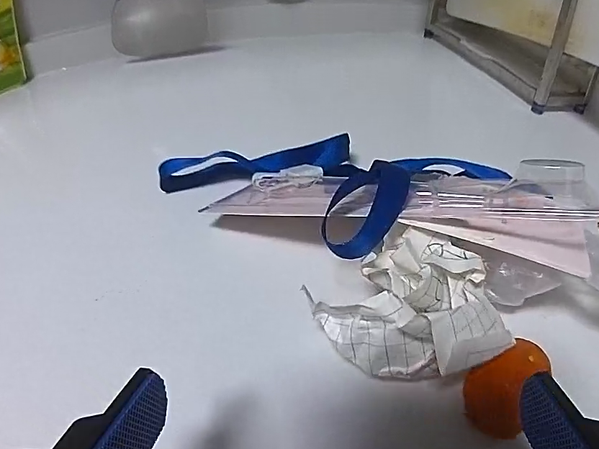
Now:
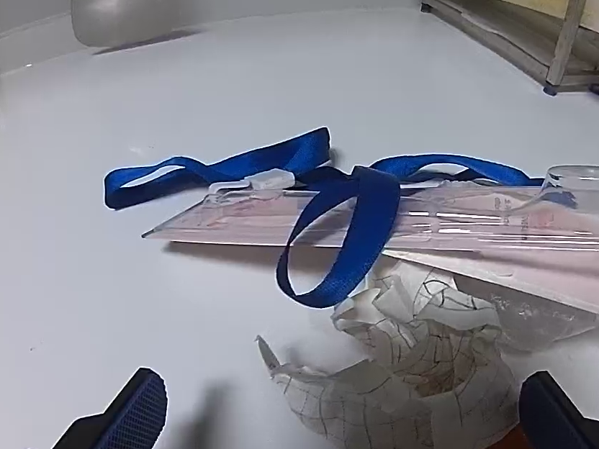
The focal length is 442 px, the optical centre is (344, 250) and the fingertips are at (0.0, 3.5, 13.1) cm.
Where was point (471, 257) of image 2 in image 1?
[464, 226]
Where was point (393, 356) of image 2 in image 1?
[405, 290]
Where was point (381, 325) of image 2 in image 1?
[396, 272]
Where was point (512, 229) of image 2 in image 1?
[495, 207]
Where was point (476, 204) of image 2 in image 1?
[468, 190]
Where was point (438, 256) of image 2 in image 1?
[439, 224]
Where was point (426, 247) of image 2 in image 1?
[430, 217]
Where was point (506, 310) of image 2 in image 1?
[491, 267]
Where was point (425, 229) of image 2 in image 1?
[429, 204]
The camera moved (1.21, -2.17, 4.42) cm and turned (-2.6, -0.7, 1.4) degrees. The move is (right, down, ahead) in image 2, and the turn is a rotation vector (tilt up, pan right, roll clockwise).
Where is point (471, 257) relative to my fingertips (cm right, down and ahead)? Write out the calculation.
Same point in image 1: (464, 226)
Lens distortion: small
Without the rotation = (464, 226) rotated by (2.6, 0.7, -1.4) degrees = (469, 203)
Shift in y = 203 − 257 = -54 px
Pixels from centre = 203 − 250 = -47 px
Depth = (focal length × move down − pixels from centre × move ahead) ÷ shift = (442 × (-2.17) − (-47) × 4.42) ÷ (-54) = (-959.14 − (-207.74)) ÷ (-54) = -751.4 ÷ (-54) = 13.9 cm
Right of the camera = (x − centre x) × depth ÷ focal length = (471 − 344) × 13.9 ÷ 442 = 4.0 cm
Down from the camera = (y − centre y) × depth ÷ focal length = (257 − 250) × 13.9 ÷ 442 = 0.2 cm
From the fingertips = (right, down, depth) − fingertips = (4.0, 0.2, 13.9) − (0.0, 3.5, 13.1) = (4.0, -3.3, 0.8) cm
Between the fingers? no
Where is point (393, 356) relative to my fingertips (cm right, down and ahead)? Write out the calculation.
Same point in image 1: (405, 290)
Lens distortion: small
Without the rotation = (405, 290) rotated by (2.6, 0.7, -1.4) degrees = (411, 268)
Shift in y = 268 − 356 = -88 px
Pixels from centre = 268 − 250 = 18 px
Depth = (focal length × move down − pixels from centre × move ahead) ÷ shift = (442 × (-2.17) − 18 × 4.42) ÷ (-88) = (-959.14 − 79.56) ÷ (-88) = -1038.7 ÷ (-88) = 11.8 cm
Right of the camera = (x − centre x) × depth ÷ focal length = (393 − 344) × 11.8 ÷ 442 = 1.3 cm
Down from the camera = (y − centre y) × depth ÷ focal length = (356 − 250) × 11.8 ÷ 442 = 2.8 cm
From the fingertips = (right, down, depth) − fingertips = (1.3, 2.8, 11.8) − (0.0, 3.5, 13.1) = (1.3, -0.7, -1.3) cm
Between the fingers? yes
